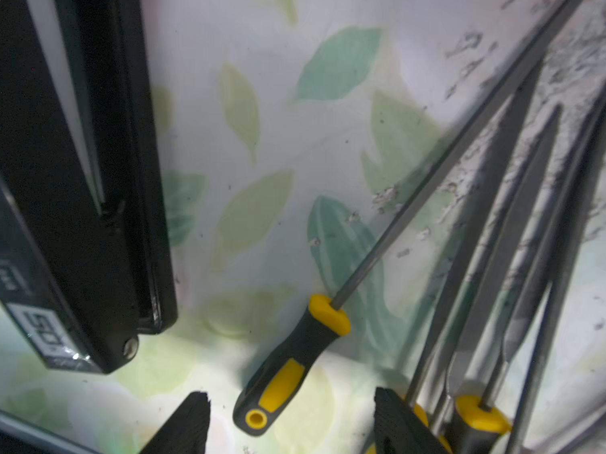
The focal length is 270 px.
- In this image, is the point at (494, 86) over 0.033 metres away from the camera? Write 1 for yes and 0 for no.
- 1
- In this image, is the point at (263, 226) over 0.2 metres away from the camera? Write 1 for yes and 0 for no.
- 0
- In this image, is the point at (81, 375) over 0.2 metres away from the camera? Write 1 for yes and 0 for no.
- 0
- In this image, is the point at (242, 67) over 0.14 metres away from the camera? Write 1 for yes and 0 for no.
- 0
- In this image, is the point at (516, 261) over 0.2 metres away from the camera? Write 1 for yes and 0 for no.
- 0
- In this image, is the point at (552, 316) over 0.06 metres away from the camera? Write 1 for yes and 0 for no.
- 1
